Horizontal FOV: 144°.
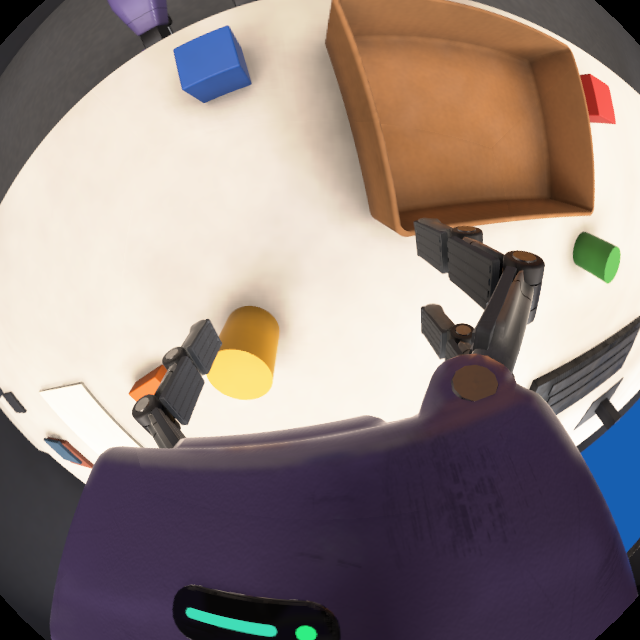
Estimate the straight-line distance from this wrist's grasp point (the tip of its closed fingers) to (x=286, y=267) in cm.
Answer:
12.4

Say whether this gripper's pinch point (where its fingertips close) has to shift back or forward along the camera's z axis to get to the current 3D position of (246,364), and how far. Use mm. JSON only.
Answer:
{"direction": "forward", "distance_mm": 72}

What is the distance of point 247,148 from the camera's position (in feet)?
0.630

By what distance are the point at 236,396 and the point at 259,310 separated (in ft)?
0.315

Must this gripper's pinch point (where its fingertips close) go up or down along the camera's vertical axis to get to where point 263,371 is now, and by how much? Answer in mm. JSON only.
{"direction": "down", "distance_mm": 55}

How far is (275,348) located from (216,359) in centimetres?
6.5

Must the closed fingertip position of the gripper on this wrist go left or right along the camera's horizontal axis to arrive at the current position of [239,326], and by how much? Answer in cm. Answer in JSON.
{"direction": "left", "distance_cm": 7.5}

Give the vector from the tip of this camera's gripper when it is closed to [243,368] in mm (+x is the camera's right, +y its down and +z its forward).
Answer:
(-66, 52, 75)

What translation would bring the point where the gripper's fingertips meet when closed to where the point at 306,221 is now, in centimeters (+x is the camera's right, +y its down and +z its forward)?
(-0.9, -8.8, 8.7)

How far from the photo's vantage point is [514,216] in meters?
0.156

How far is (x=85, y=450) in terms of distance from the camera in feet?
1.704

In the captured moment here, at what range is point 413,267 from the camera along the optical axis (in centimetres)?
26.3

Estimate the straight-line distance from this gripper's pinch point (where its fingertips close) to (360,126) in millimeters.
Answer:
145

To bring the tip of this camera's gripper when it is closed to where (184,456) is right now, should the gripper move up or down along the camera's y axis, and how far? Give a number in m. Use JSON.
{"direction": "down", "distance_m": 0.030}

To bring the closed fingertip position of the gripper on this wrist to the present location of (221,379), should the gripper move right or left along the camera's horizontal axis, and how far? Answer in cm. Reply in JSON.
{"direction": "left", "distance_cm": 9.1}

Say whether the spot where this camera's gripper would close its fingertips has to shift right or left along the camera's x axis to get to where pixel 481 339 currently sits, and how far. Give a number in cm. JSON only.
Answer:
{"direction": "right", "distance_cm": 3.7}

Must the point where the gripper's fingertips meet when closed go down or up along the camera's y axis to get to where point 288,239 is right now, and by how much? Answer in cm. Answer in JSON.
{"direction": "up", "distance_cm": 7.2}

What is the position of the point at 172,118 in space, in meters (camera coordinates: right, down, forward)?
(-0.145, -0.198, 0.164)

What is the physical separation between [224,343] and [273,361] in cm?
5.1

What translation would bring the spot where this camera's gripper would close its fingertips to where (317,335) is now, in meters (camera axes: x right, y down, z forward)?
(0.001, 0.026, 0.156)
